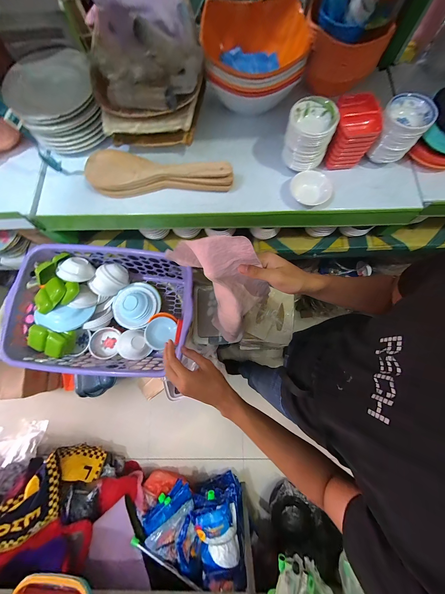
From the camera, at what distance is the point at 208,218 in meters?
0.454

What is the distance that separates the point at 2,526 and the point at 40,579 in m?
0.358

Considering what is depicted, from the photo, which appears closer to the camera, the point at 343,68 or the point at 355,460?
the point at 355,460

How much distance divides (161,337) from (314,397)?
40.3 cm

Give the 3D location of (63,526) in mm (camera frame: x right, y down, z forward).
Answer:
(-755, 1087, 940)

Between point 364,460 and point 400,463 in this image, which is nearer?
point 400,463

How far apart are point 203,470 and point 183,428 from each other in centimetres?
25.6

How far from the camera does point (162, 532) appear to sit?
0.887 meters

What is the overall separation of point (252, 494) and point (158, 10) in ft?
6.181

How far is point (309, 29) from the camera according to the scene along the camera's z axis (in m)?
0.406

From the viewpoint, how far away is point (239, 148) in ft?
1.567

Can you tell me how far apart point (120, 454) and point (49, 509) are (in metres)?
0.344

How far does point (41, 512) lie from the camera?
90.6cm

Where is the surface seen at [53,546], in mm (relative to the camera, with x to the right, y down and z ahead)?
(-764, 1125, 893)

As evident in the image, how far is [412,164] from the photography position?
44.9 centimetres

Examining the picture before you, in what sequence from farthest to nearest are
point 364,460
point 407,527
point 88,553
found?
1. point 88,553
2. point 364,460
3. point 407,527

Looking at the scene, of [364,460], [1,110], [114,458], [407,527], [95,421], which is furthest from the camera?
[95,421]

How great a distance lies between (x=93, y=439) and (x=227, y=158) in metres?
1.683

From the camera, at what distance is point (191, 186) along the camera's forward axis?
0.444m

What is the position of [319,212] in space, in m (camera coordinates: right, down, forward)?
(0.214, -0.185, 0.436)

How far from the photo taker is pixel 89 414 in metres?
1.348

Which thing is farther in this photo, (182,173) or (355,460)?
(182,173)

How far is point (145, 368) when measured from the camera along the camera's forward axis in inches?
20.01
